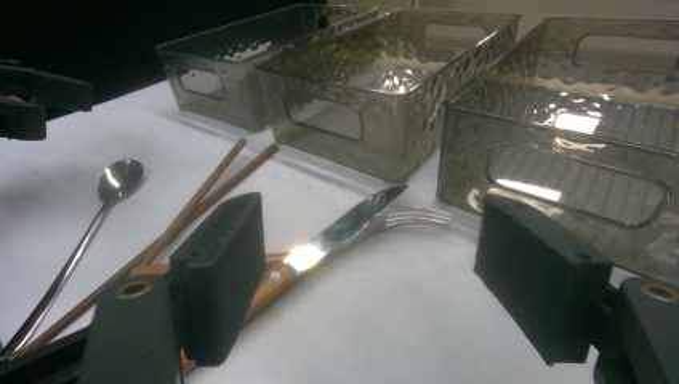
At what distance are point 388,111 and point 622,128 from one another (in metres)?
0.244

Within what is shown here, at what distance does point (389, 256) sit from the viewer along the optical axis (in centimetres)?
22.3

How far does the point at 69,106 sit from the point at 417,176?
0.294 m

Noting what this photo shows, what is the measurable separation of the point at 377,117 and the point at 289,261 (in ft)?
0.392

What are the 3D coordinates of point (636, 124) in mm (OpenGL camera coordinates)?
(281, 64, -327)

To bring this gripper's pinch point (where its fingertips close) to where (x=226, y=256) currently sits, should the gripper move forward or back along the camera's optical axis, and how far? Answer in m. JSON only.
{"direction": "back", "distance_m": 0.042}

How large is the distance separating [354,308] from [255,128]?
0.243 meters

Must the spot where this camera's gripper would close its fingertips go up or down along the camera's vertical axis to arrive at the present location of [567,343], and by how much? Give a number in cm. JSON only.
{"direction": "down", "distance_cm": 2.3}

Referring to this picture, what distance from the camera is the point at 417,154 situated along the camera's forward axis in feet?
0.932

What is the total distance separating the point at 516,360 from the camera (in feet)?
0.542

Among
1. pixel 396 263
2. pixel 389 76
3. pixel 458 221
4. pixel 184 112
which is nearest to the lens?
pixel 396 263

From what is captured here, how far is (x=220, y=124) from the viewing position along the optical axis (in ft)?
1.322

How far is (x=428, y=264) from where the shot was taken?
0.216m

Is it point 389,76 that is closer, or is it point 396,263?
point 396,263

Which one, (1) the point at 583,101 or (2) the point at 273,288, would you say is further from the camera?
(1) the point at 583,101

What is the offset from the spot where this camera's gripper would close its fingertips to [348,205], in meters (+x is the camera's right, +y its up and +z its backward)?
(-0.002, -0.004, -0.155)

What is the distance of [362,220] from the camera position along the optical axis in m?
0.231

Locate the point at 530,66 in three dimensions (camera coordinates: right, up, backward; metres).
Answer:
(0.204, 0.134, -0.368)

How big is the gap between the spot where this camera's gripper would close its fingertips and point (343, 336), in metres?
0.098

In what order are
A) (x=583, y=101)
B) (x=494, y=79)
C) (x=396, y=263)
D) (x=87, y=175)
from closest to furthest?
(x=396, y=263) → (x=494, y=79) → (x=87, y=175) → (x=583, y=101)

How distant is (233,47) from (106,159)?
0.759ft

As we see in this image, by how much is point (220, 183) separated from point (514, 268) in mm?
269

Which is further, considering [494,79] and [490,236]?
[494,79]

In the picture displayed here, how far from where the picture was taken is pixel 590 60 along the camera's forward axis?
14.29 inches

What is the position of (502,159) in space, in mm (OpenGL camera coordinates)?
(98, 20, -209)

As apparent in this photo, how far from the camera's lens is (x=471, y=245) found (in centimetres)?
22.5

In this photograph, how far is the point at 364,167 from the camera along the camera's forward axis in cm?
29.0
